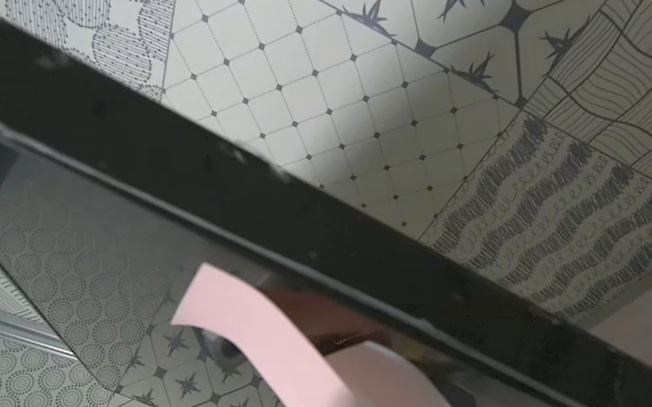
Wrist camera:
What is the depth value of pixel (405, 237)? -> Approx. 8.9cm.
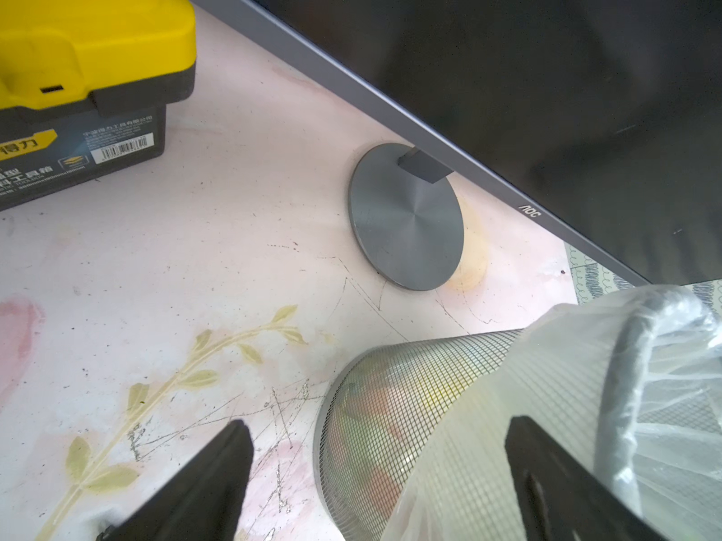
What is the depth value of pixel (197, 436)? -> Approx. 26.4cm.
